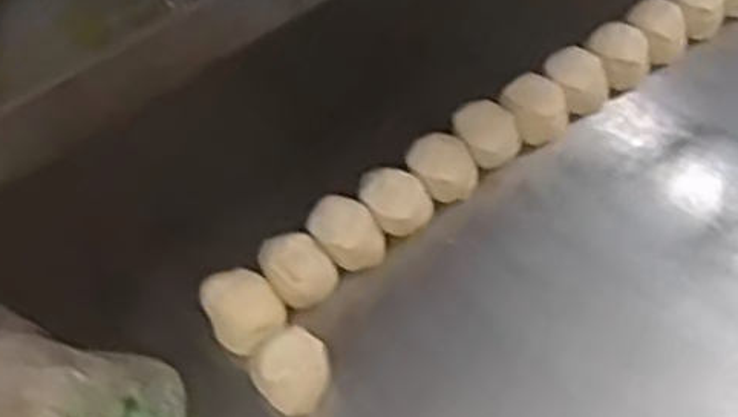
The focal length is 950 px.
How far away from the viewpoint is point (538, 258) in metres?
0.673

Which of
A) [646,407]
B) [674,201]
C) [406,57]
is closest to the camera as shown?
[646,407]

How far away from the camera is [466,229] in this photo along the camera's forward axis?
687 millimetres

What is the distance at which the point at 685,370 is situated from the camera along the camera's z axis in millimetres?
628

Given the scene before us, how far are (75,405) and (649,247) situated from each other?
0.392m

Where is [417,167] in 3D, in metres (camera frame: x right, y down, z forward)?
(0.034, -0.028, 0.664)

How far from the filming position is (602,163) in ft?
2.320

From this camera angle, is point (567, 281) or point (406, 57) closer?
point (567, 281)

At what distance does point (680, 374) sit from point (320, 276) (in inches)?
9.77

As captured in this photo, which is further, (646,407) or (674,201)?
(674,201)

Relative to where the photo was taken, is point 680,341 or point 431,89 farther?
point 431,89

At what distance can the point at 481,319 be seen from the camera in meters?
0.648

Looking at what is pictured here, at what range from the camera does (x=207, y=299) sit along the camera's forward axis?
2.072ft

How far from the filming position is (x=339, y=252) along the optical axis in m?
0.652

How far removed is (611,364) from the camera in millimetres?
633

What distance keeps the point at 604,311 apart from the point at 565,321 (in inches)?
1.12

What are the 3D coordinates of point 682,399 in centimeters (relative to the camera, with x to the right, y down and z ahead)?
(20.6, 12.6, 62.0)

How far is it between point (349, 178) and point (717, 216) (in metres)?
0.318

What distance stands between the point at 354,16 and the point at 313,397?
33.3 centimetres

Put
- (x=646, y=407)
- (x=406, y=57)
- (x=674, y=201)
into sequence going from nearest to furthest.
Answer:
1. (x=646, y=407)
2. (x=674, y=201)
3. (x=406, y=57)

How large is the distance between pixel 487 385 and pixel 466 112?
19.7 cm

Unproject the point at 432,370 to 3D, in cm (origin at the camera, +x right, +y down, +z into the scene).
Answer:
(4.2, 10.7, 63.6)

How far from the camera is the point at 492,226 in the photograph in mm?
688
